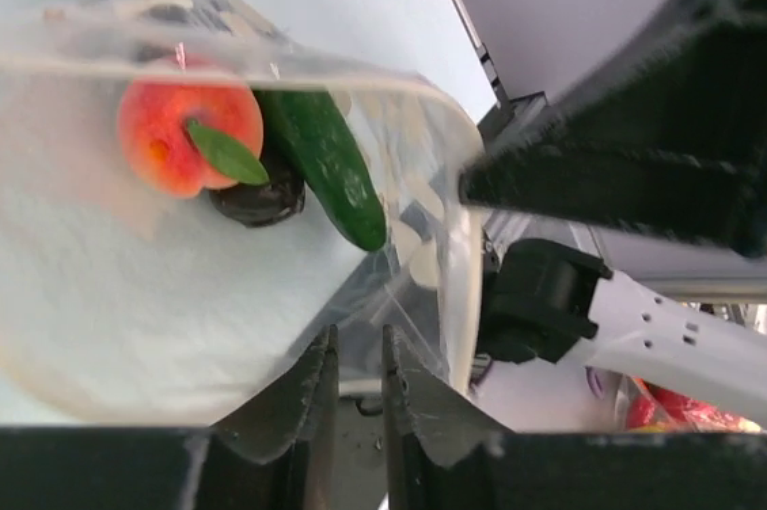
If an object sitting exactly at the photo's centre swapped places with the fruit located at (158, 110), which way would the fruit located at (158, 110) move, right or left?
right
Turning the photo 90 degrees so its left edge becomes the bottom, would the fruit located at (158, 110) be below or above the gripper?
below
